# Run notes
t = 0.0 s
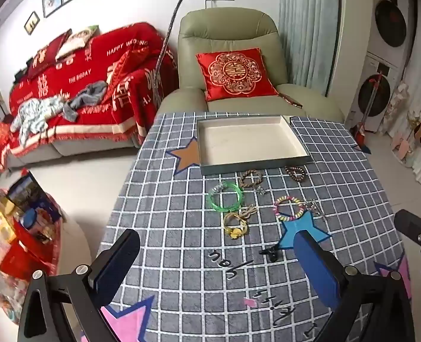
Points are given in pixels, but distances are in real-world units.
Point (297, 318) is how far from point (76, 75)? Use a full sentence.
Point (76, 75) and point (297, 318) sit about 2134 millimeters from each other.
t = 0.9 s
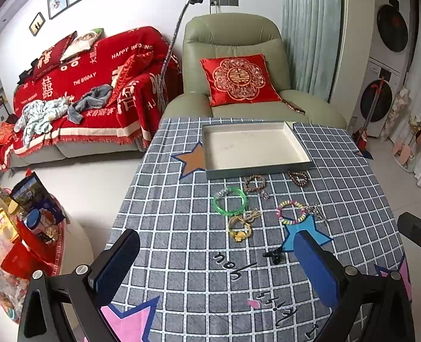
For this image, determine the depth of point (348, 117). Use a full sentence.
Point (348, 117) lies at roughly 1081 millimeters from the camera.
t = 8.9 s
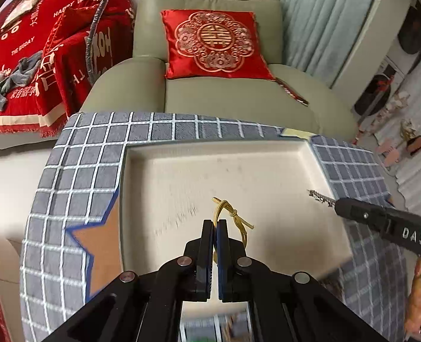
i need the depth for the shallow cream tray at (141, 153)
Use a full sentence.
From where the picture was taken, the shallow cream tray at (141, 153) is about 239 millimeters away.
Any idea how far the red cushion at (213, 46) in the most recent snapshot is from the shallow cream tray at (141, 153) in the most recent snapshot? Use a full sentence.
A string stretched from the red cushion at (213, 46) in the most recent snapshot to the shallow cream tray at (141, 153) in the most recent snapshot would measure 554 millimeters.
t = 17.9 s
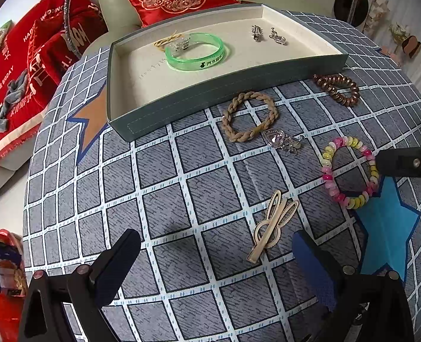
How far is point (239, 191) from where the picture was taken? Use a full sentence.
The camera sees point (239, 191) at a depth of 135 millimeters.
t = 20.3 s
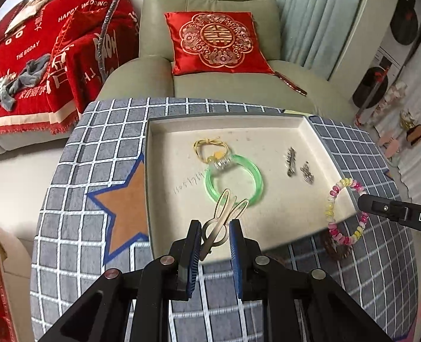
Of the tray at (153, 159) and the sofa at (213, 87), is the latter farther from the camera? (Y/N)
Y.
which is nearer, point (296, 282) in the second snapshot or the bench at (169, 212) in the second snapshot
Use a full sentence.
Looking at point (296, 282) in the second snapshot and the bench at (169, 212) in the second snapshot, what sits nearer the lens is point (296, 282) in the second snapshot.
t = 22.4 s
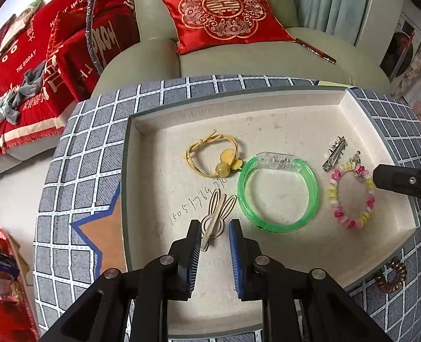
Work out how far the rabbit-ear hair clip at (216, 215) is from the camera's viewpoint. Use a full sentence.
The z-distance from the camera to the rabbit-ear hair clip at (216, 215) is 154 millimeters.
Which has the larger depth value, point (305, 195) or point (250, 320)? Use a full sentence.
Of point (305, 195) and point (250, 320), the one sitting further away is point (305, 195).
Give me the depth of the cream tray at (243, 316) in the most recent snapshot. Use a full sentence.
The distance from the camera to the cream tray at (243, 316) in the most recent snapshot is 114 millimeters.
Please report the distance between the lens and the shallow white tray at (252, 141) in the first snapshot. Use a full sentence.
The distance from the camera to the shallow white tray at (252, 141) in the first snapshot comes out to 530 millimeters.
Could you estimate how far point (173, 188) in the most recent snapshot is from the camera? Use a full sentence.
Relative to the camera, point (173, 188) in the most recent snapshot sits at a depth of 171 millimeters.
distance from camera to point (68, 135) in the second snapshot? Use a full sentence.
Point (68, 135) in the second snapshot lies at roughly 1060 millimeters from the camera.
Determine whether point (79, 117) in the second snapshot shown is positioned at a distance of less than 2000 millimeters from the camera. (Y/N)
Y.
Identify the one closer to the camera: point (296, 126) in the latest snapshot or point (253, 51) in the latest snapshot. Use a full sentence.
In the comparison between point (296, 126) in the latest snapshot and point (253, 51) in the latest snapshot, the closer to the camera is point (296, 126) in the latest snapshot.
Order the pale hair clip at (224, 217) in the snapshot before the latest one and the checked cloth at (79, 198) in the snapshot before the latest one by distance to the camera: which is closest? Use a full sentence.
Looking at the pale hair clip at (224, 217) in the snapshot before the latest one and the checked cloth at (79, 198) in the snapshot before the latest one, the camera sits closer to the pale hair clip.
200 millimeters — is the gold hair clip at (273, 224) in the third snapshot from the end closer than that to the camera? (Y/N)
Y.
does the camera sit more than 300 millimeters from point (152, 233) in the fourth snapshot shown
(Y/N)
N.
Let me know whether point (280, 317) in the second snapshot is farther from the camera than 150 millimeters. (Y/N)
Y.
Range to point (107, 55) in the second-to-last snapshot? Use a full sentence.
Point (107, 55) in the second-to-last snapshot has a depth from the camera of 681 millimeters.
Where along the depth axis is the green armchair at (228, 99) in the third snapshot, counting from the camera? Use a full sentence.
The green armchair at (228, 99) in the third snapshot has a depth from the camera of 522 millimeters.
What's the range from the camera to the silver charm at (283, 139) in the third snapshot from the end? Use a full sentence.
The silver charm at (283, 139) in the third snapshot from the end lies at roughly 146 millimeters from the camera.
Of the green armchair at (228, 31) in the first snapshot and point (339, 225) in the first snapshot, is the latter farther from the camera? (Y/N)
N.
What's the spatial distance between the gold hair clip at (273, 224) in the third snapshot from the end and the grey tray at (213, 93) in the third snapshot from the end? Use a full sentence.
The real-world distance between the gold hair clip at (273, 224) in the third snapshot from the end and the grey tray at (213, 93) in the third snapshot from the end is approximately 120 millimeters.
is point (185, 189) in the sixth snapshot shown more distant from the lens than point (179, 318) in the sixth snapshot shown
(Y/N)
Y.
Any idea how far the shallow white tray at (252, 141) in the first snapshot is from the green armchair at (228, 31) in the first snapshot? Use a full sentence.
A string stretched from the shallow white tray at (252, 141) in the first snapshot to the green armchair at (228, 31) in the first snapshot would measure 991 millimeters.
